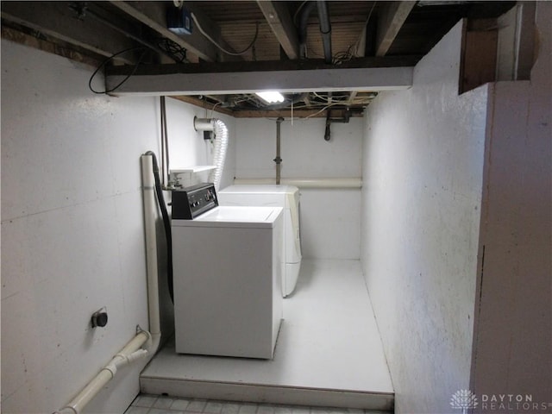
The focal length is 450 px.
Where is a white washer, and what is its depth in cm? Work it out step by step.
Pixel: (228, 281)
Endpoints: (224, 355), (233, 207)
Apparent size = √((233 - 224)² + (355 - 207)²) = 148 px
Actual size ≈ 97.5 cm
Distance from the camera = focal length · actual size / apparent size = 450 · 97.5 / 148 = 296.5 cm
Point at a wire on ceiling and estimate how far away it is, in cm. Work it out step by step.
Pixel: (219, 46)
Endpoints: (197, 29), (252, 47)
Apparent size = √((252 - 197)² + (47 - 29)²) = 58 px
Actual size ≈ 31.1 cm
Distance from the camera = focal length · actual size / apparent size = 450 · 31.1 / 58 = 241.3 cm
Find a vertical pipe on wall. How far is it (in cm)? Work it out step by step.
Pixel: (151, 248)
Endpoints: (147, 155), (154, 352)
Apparent size = √((154 - 147)² + (352 - 155)²) = 197 px
Actual size ≈ 124.9 cm
Distance from the camera = focal length · actual size / apparent size = 450 · 124.9 / 197 = 285.3 cm
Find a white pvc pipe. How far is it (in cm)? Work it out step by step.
Pixel: (307, 182)
Endpoints: (234, 181), (361, 183)
Apparent size = √((361 - 234)² + (183 - 181)²) = 127 px
Actual size ≈ 138.2 cm
Distance from the camera = focal length · actual size / apparent size = 450 · 138.2 / 127 = 489.7 cm
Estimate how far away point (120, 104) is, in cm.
258.3
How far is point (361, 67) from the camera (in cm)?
227.8
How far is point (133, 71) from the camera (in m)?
2.410
